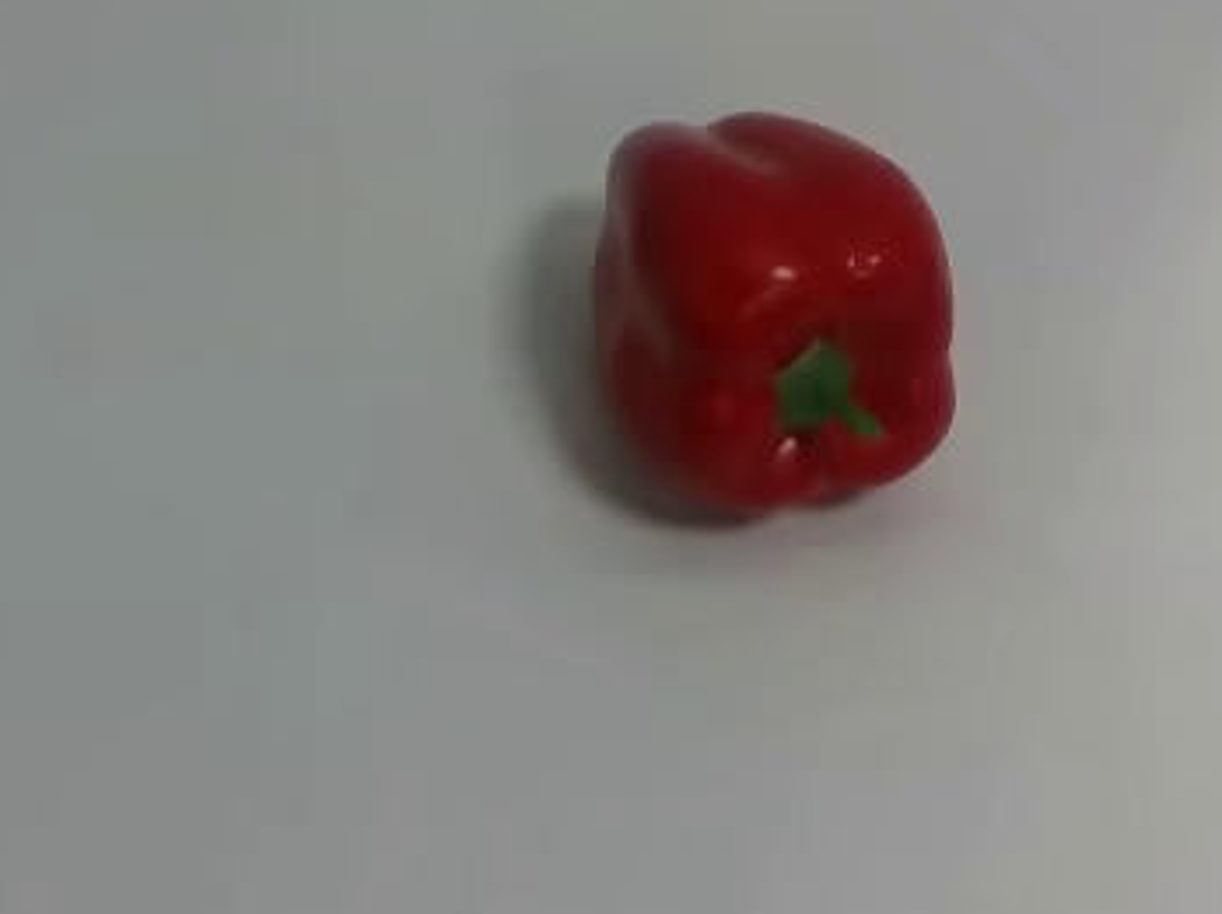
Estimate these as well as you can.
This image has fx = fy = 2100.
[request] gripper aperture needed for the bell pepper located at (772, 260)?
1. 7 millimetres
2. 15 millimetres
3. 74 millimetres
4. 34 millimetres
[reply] 3
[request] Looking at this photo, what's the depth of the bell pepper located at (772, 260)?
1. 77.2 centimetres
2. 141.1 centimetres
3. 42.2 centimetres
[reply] 3
